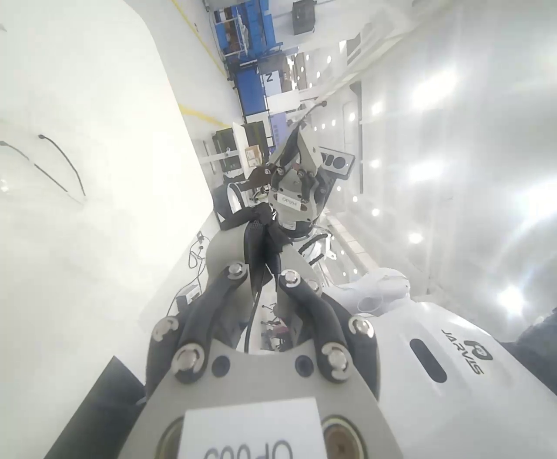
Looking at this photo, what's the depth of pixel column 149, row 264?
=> approx. 39 centimetres
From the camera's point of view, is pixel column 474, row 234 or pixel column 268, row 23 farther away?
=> pixel column 268, row 23
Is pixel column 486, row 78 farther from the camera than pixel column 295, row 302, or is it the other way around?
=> pixel column 486, row 78
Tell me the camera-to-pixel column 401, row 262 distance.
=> approx. 490 centimetres
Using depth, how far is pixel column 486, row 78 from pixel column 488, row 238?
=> approx. 247 centimetres
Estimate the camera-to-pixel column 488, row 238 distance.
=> approx. 322 centimetres
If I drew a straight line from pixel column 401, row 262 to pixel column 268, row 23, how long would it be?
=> approx. 648 centimetres
